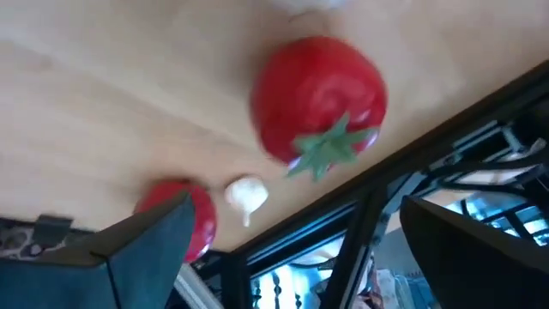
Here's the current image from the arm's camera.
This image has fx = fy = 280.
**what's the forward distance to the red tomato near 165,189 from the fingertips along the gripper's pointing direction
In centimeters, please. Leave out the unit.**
10.1

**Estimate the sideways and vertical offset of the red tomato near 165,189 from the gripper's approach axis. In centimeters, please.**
left: 9.8, down: 4.6

